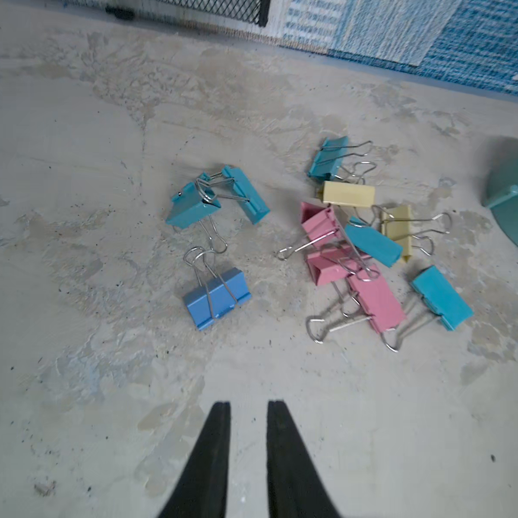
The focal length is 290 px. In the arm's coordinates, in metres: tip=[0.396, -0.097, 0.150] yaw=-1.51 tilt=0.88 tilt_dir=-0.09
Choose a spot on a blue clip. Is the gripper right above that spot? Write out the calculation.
Blue clip: pixel (217, 297)
Spot straight below the gripper: (219, 397)
Gap right in the picture ≈ -0.006 m
Gap up in the picture ≈ 0.068 m
Picture right, in the arm's axes = (cos(yaw), sin(yaw)) = (cos(-1.51), sin(-1.51)) = (0.061, -0.998)
Picture up, in the arm's axes = (-sin(yaw), cos(yaw)) = (0.998, 0.061)
Move = gap right * picture right + gap up * picture up = -0.006 * (0.061, -0.998) + 0.068 * (0.998, 0.061) = (0.067, 0.010) m
Target = tip + move = (0.396, -0.097) + (0.067, 0.010) = (0.463, -0.087) m
Length of the move = sqrt(0.067^2 + 0.010^2) = 0.068 m
Lined up (within 0.02 m)? 0.068 >= 0.02, so no
